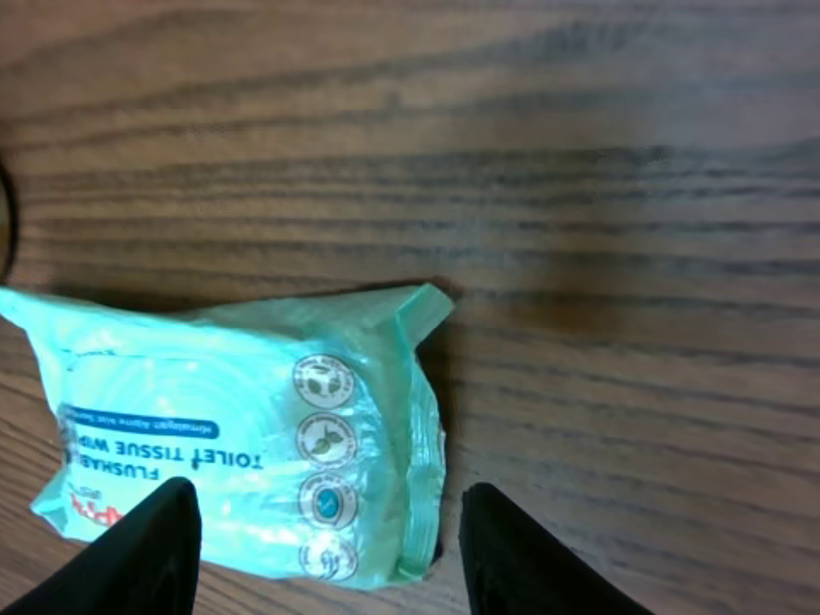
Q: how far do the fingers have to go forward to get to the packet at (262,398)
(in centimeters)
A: 3.7
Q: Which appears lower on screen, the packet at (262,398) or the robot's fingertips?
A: the robot's fingertips
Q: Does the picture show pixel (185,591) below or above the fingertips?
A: below
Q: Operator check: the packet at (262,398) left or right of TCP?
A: left
